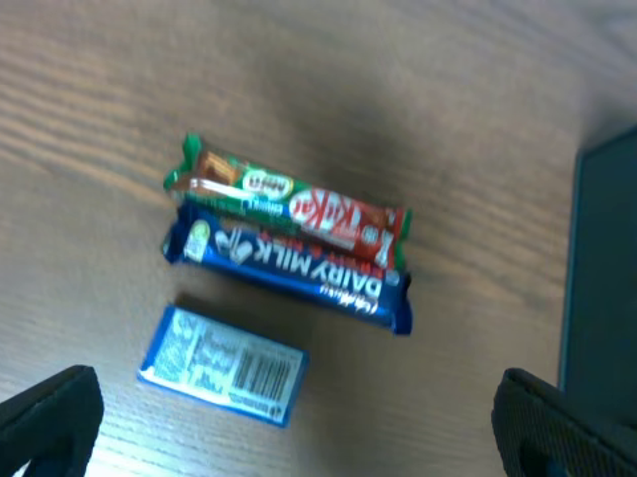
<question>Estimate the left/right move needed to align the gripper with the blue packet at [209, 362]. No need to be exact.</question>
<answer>4 cm left.</answer>
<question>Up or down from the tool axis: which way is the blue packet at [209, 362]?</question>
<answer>Down.</answer>
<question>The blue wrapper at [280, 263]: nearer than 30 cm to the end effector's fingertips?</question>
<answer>Yep.</answer>
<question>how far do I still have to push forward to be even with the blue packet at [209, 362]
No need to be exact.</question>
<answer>Around 9 cm.</answer>
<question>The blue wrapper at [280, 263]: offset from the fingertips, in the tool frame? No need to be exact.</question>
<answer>1 cm left, 4 cm down, 13 cm forward.</answer>
